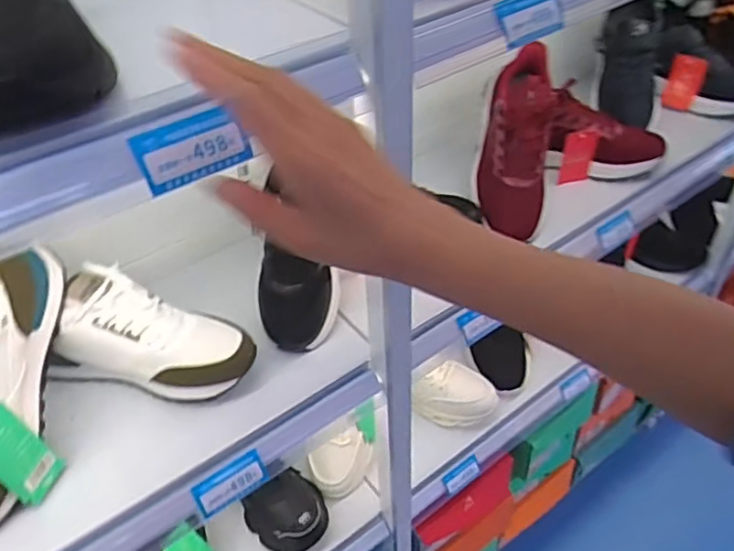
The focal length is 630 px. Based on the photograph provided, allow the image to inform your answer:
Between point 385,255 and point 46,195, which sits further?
point 46,195

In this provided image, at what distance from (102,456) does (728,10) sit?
4.071 ft

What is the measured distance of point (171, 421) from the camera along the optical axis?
76.2 cm

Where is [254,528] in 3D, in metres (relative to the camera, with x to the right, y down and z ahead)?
(-0.172, 0.387, 0.957)

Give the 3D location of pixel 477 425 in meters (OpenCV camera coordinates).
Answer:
(0.191, 0.259, 1.082)

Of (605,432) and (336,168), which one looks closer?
(336,168)

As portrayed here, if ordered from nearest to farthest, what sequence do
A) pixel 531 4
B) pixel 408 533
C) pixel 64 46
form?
pixel 64 46
pixel 531 4
pixel 408 533

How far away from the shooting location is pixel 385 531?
3.306 feet

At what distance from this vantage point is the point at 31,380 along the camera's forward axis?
2.013 feet

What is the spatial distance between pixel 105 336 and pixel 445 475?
630 mm

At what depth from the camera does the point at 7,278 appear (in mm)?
578

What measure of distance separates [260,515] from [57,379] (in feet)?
1.307

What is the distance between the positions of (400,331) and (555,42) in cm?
68.6

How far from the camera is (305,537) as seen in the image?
3.009 ft

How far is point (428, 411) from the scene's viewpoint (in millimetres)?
1099

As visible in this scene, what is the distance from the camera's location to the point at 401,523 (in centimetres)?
96.6

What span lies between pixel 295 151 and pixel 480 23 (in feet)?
1.006

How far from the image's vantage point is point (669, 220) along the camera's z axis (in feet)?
4.522

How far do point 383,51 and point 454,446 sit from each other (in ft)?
2.653

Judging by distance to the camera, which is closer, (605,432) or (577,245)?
(577,245)

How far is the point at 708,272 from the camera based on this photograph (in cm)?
132.8

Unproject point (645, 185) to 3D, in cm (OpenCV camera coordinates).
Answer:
(39.2, -12.7, 88.0)

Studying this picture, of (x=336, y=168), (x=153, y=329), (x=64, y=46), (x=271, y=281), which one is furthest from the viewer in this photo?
(x=271, y=281)
